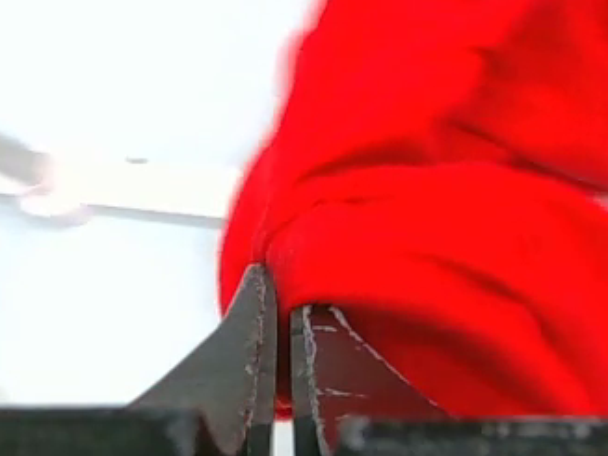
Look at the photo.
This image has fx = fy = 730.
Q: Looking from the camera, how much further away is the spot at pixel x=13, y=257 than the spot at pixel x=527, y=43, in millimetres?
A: 174
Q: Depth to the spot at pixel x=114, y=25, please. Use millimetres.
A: 520
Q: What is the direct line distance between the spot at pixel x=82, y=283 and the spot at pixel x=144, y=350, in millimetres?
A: 68
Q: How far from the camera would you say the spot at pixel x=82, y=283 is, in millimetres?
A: 493
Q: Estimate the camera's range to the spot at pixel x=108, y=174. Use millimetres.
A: 479
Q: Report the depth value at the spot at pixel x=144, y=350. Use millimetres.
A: 468
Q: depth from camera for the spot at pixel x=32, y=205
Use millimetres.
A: 485
